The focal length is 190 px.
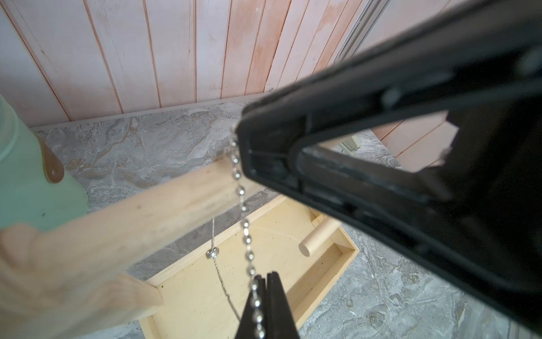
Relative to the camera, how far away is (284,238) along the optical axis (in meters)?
0.326

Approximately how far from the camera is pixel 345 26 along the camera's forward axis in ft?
1.736

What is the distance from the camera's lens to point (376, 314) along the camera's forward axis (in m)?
0.320

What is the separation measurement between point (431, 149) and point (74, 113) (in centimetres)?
80.1

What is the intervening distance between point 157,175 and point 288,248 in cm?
24.5

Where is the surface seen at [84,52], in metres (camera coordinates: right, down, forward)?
(-0.251, -0.157, 0.261)

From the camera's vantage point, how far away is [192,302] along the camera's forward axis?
24.5 cm

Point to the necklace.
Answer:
[245,234]

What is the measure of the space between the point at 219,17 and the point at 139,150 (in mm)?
256

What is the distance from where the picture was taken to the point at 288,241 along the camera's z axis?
0.326m

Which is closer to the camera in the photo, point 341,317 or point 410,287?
point 341,317

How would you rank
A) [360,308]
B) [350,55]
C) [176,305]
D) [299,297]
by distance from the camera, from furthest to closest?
[350,55] > [360,308] > [299,297] > [176,305]

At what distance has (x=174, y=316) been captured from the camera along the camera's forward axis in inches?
9.13

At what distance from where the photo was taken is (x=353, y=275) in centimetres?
34.0

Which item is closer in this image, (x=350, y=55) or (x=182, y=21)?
(x=182, y=21)

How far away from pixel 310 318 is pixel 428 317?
9.74 inches

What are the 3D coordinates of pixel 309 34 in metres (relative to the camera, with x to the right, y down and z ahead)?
(0.110, -0.327, 0.478)

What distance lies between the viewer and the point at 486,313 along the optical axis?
39.7 centimetres
